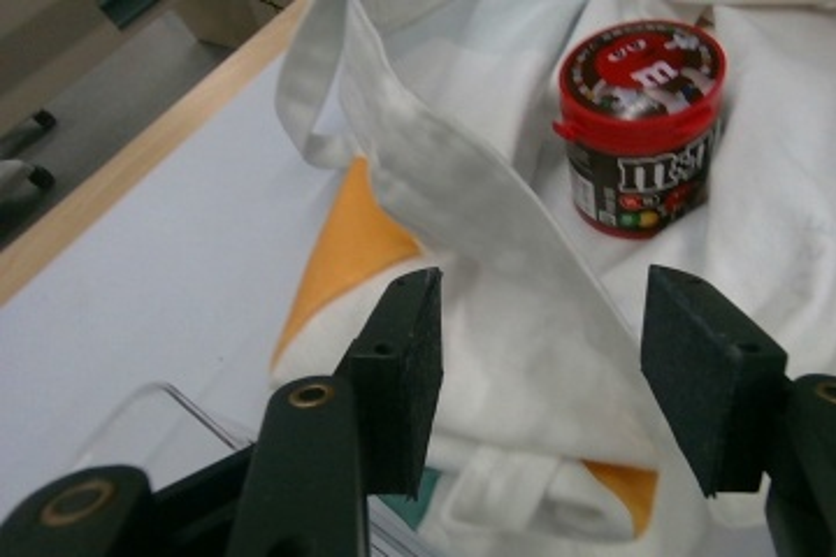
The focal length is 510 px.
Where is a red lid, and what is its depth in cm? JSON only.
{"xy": [644, 73], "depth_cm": 19.2}
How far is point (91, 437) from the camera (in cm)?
25.1
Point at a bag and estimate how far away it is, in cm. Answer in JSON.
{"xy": [832, 233], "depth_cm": 18.4}
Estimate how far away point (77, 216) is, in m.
0.39
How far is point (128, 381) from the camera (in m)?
0.26
